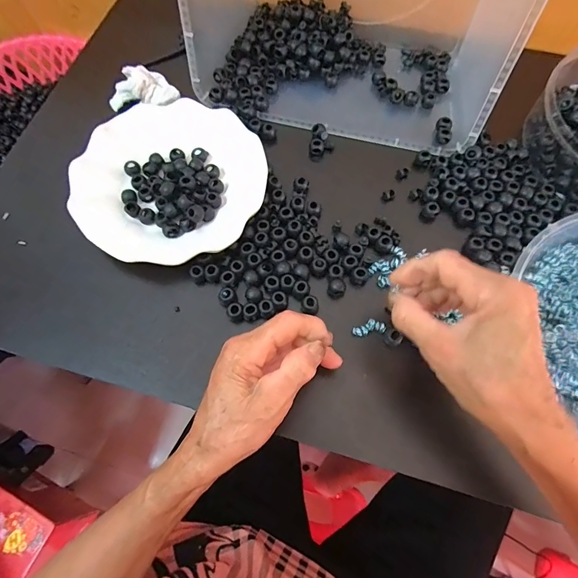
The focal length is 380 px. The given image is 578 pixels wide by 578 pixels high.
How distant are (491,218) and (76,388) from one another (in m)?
1.10

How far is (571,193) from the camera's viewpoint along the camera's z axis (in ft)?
1.20

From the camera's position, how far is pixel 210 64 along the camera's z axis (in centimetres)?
40.1

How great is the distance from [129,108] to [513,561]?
1171 millimetres

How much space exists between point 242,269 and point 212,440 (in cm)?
14.7

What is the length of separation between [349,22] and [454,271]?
35.1 cm

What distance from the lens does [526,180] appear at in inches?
14.60

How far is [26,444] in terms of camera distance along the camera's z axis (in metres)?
0.73

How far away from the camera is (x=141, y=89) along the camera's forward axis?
1.299 ft

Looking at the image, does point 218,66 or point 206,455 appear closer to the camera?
point 206,455

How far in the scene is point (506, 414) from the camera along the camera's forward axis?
20.8 centimetres

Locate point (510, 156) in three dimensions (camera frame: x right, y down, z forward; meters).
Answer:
(0.221, -0.133, 0.381)

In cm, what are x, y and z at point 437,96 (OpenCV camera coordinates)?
(16.4, -21.2, 41.9)

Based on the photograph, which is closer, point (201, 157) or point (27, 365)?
point (201, 157)

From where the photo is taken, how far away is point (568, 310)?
1.031ft

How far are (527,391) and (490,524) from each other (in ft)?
1.08

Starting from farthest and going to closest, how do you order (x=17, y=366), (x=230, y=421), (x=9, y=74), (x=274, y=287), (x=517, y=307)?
(x=17, y=366), (x=9, y=74), (x=274, y=287), (x=230, y=421), (x=517, y=307)

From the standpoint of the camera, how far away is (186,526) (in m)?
0.39

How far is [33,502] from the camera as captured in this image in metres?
0.72

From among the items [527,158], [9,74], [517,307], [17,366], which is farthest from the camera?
[17,366]

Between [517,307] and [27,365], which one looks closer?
[517,307]

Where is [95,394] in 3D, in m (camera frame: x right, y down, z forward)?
(-0.538, 0.292, 1.057)

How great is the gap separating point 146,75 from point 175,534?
47.1cm
